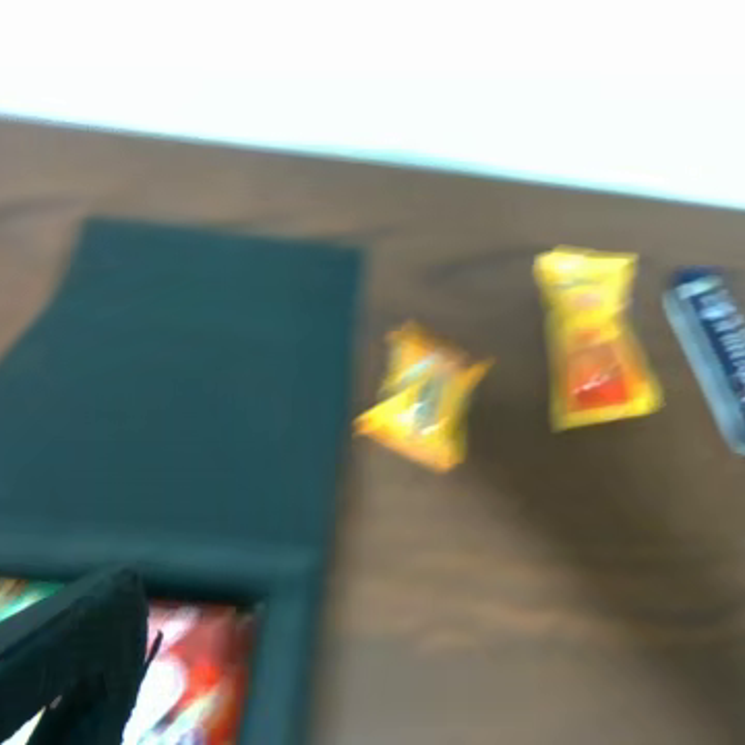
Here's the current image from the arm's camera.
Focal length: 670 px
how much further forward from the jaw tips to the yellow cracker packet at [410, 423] 29.1 centimetres
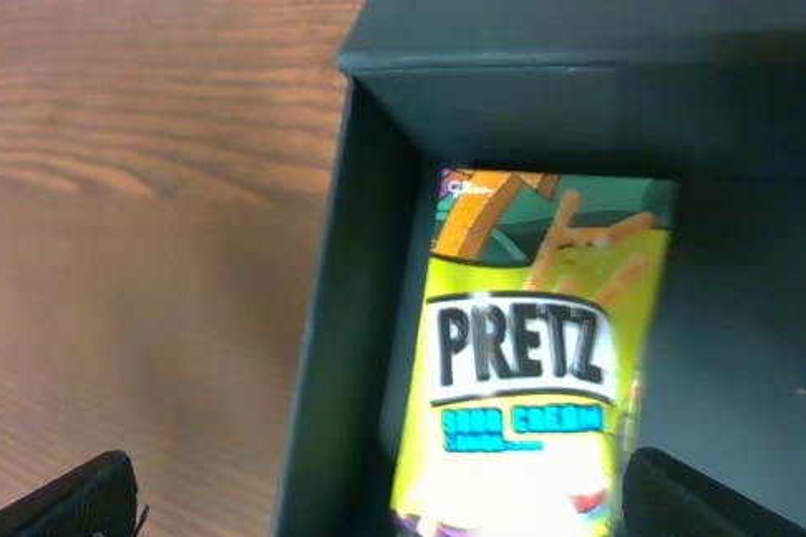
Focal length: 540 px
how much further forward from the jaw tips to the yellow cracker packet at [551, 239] 10.4 centimetres
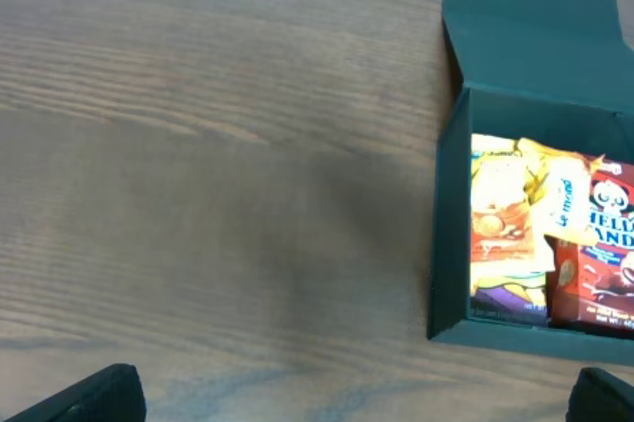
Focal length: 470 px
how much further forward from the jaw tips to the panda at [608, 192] 26.9 centimetres
